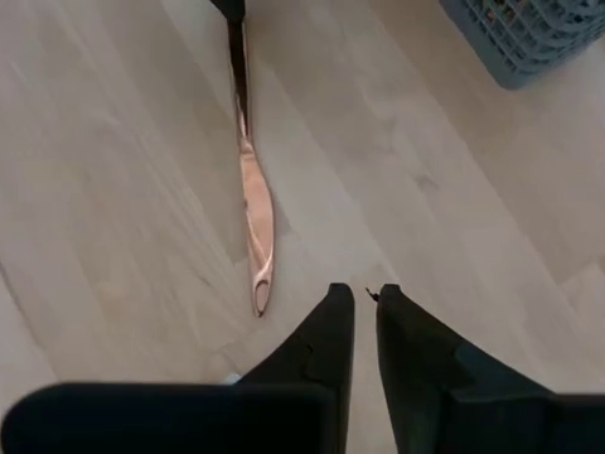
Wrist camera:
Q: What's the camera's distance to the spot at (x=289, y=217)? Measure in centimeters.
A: Approx. 28.9 cm
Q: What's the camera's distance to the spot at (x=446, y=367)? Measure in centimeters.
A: Approx. 6.2 cm
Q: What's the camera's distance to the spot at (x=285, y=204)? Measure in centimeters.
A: Approx. 29.1 cm
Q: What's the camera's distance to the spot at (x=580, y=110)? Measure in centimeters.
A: Approx. 29.1 cm
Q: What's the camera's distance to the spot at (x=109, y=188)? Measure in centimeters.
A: Approx. 29.9 cm
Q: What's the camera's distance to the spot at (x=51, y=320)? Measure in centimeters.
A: Approx. 28.5 cm
